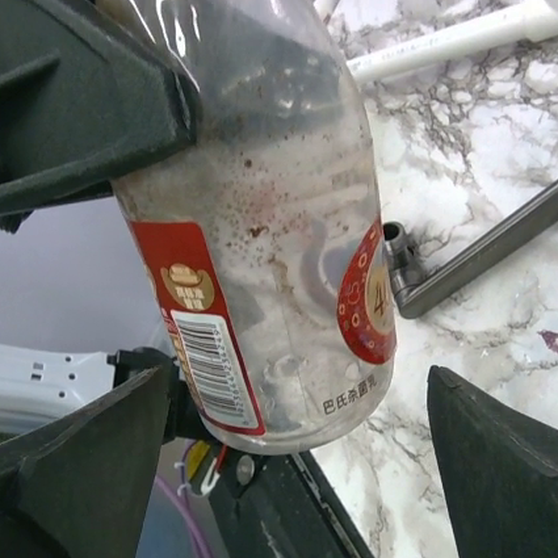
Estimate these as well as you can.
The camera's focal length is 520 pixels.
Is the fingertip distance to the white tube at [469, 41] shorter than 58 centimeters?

Yep.

